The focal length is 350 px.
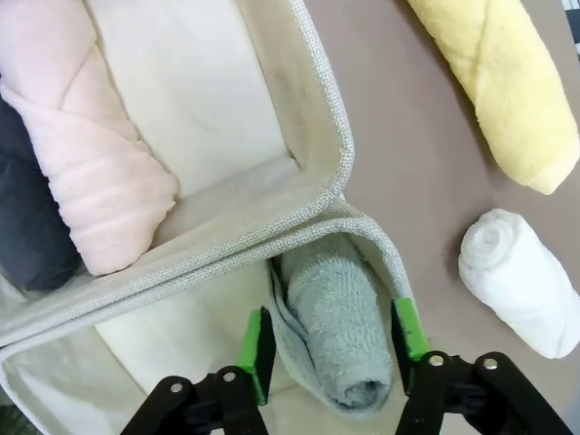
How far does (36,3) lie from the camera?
14.7cm

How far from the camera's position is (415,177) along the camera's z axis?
1.057 ft

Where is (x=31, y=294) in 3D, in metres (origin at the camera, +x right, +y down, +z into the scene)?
(-0.199, 0.058, 0.218)

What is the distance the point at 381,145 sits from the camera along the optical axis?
1.007ft

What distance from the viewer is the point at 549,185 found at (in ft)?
0.787

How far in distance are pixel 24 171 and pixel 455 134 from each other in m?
0.366

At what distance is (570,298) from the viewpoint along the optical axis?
0.938 ft

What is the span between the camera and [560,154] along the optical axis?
223 mm

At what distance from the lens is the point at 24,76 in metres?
0.155

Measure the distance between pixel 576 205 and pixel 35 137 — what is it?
564 mm

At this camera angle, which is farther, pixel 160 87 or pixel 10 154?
pixel 160 87

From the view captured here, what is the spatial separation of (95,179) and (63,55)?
82mm

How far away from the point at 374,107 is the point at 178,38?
0.173 metres

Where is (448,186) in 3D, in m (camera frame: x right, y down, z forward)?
(0.159, -0.031, 0.330)

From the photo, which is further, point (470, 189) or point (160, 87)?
point (470, 189)

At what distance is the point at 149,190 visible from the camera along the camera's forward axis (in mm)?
214
